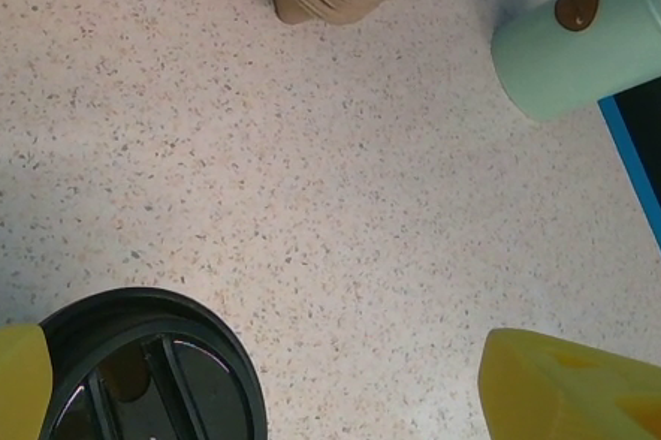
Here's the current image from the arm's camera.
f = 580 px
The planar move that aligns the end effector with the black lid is 0.030 meters to the left and 0.071 meters down.
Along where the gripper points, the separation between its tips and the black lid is 0.046 meters.
